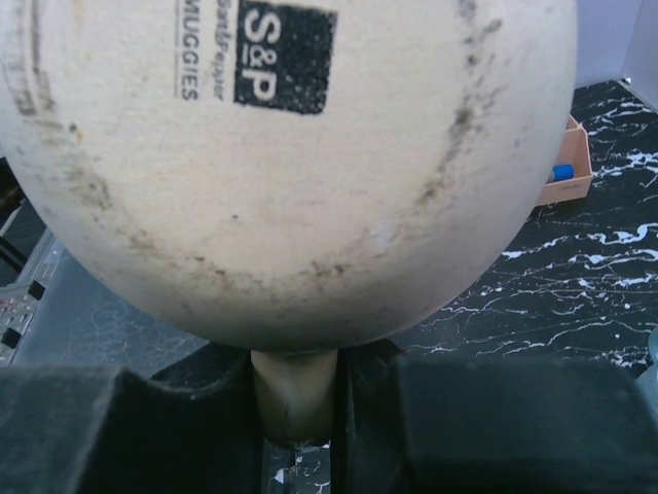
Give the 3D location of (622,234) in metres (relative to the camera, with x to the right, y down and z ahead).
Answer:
(0.426, -0.024, 0.582)

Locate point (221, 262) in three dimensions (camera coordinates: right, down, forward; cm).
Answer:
(-1.7, 0.2, 6.4)

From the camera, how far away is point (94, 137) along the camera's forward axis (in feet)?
0.192

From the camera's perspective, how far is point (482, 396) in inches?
1.45

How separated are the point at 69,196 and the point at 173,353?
24.43 inches

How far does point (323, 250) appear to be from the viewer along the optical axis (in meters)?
0.062

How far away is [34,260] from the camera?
0.869m

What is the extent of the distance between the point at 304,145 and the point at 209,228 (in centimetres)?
1.9

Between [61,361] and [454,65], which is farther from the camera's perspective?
[61,361]

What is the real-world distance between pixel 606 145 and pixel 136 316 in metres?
0.875

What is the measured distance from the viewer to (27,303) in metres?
0.776

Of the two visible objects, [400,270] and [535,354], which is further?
[535,354]

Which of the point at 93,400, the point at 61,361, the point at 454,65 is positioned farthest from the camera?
the point at 61,361

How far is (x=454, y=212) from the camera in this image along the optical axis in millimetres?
63

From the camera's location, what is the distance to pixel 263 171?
59 millimetres

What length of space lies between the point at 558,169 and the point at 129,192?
2.391 feet

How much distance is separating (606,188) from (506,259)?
21.8 cm

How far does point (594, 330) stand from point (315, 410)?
20.67 inches

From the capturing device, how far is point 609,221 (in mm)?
600

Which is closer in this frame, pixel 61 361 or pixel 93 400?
pixel 93 400

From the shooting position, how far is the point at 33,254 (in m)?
0.884

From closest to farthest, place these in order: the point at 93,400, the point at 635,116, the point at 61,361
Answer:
the point at 93,400, the point at 61,361, the point at 635,116

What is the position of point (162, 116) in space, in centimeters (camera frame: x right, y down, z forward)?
(-2.4, -1.9, 5.7)
